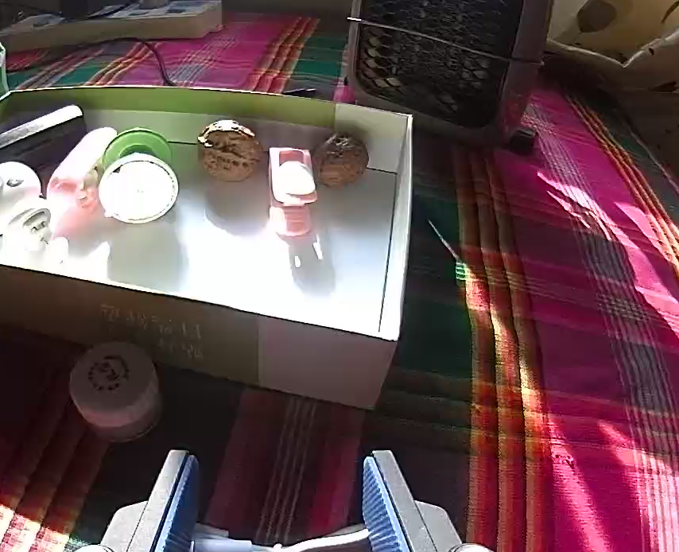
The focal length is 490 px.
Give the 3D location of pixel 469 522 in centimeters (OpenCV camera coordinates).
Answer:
(4.1, 7.1, 12.9)

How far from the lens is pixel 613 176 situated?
0.316 meters

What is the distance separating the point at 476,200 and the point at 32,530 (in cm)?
24.3

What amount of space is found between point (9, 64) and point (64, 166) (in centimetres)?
33.0

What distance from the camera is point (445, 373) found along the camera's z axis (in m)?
0.168

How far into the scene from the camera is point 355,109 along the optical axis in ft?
0.772

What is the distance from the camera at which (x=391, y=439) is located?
0.146 metres

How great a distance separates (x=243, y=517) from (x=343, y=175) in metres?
0.156

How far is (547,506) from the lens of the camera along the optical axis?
134 millimetres

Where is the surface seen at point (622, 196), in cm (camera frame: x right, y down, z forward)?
(19.4, -5.9, 29.4)

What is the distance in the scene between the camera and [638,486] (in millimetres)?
142

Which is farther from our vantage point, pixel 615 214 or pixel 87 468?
pixel 615 214

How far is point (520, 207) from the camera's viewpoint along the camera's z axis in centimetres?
25.5

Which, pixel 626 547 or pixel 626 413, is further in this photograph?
pixel 626 413

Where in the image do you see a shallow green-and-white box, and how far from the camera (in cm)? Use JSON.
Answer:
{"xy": [320, 357], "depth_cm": 13.8}

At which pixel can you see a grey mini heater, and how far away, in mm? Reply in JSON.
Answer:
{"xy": [447, 39], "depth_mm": 253}

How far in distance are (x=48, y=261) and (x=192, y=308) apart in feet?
0.322

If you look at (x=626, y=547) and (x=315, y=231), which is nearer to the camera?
(x=626, y=547)

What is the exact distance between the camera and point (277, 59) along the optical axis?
38.6 centimetres
